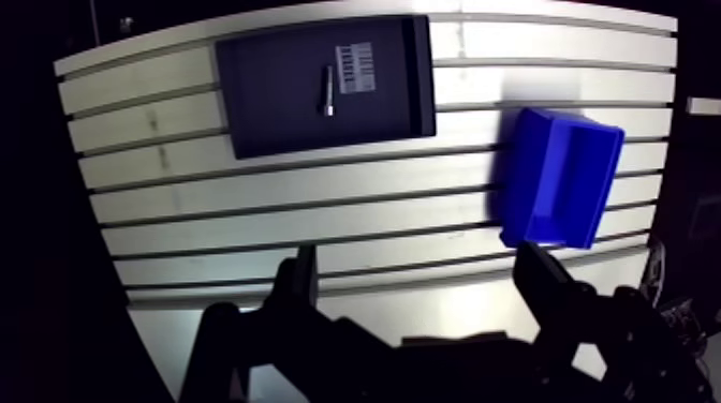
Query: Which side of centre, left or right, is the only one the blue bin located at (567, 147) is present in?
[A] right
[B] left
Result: [A]
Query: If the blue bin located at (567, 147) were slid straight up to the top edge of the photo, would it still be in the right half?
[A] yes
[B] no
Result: [A]
